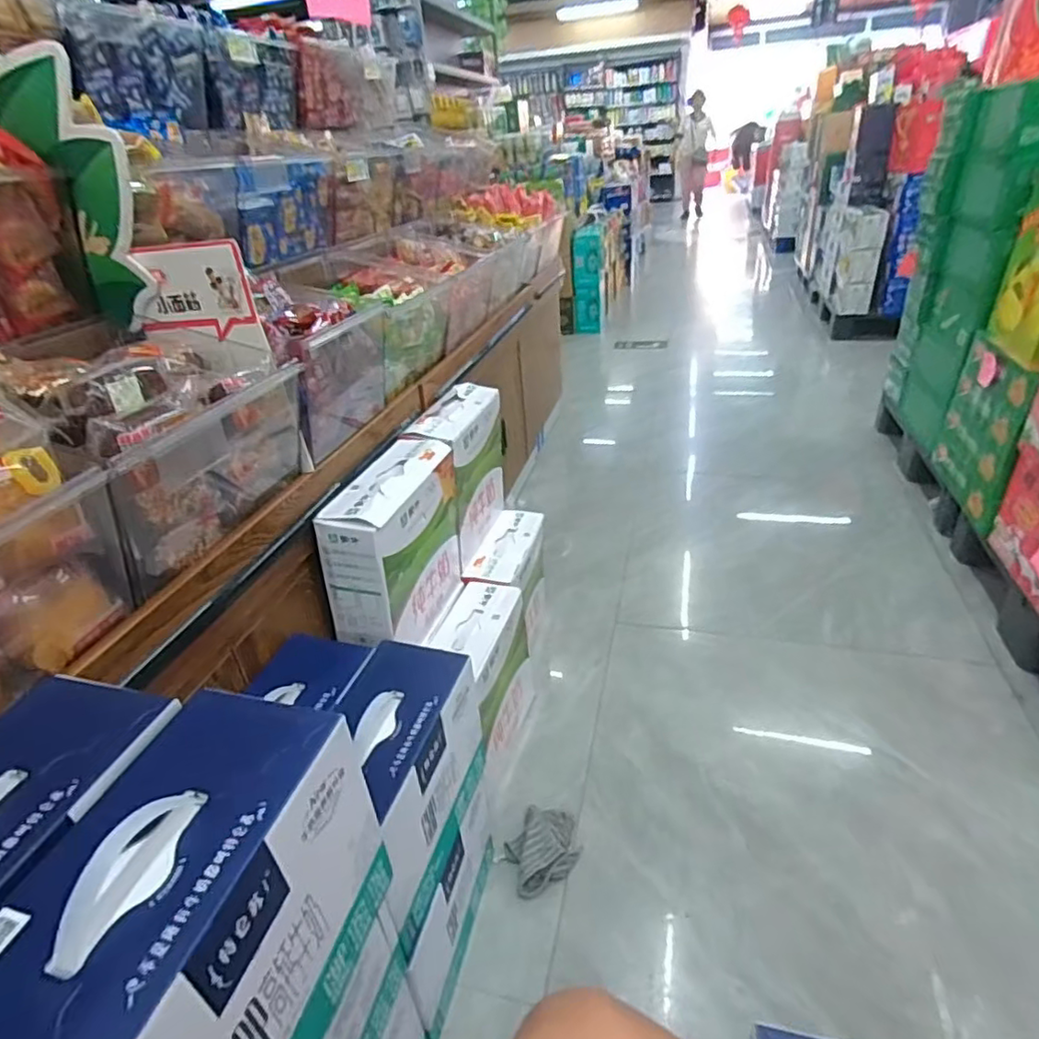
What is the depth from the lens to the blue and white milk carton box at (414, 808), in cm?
74.4
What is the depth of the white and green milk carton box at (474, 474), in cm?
118.8
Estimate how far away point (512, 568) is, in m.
1.248
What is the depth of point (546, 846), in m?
0.957
